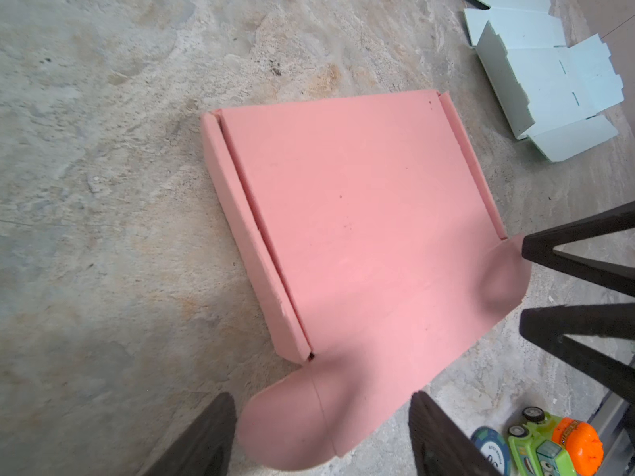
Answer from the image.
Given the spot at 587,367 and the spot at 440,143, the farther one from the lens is the spot at 440,143.
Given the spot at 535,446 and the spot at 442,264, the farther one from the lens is the spot at 535,446.
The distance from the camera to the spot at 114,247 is 12.3 cm.
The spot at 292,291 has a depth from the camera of 10.7 cm.
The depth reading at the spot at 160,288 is 12.6 cm.
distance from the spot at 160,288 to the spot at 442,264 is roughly 14.4 cm
